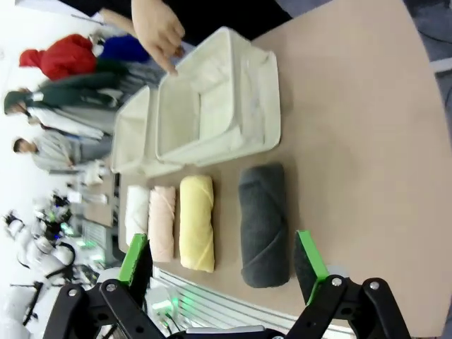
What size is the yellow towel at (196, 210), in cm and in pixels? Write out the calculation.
Real size ≈ 21.2 cm
Edges: (196, 176), (197, 270)
Apparent size = √((197 - 196)² + (270 - 176)²) = 94 px
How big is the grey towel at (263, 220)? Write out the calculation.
Real size ≈ 20.3 cm
Edges: (261, 165), (266, 287)
Apparent size = √((266 - 261)² + (287 - 165)²) = 122 px
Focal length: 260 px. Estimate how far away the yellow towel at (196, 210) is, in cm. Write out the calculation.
Depth = focal length × real size / apparent size = 260 × 21.2 / 94 = 58.6 cm
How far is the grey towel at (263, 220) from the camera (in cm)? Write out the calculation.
Depth = focal length × real size / apparent size = 260 × 20.3 / 122 = 43.3 cm
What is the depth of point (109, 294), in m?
0.085
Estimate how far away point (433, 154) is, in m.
0.267
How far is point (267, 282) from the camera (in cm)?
39.0
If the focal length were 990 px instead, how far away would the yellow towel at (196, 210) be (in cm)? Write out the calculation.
Depth = focal length × real size / apparent size = 990 × 21.2 / 94 = 223.3 cm
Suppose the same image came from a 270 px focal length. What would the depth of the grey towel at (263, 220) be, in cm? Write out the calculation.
Depth = focal length × real size / apparent size = 270 × 20.3 / 122 = 44.9 cm
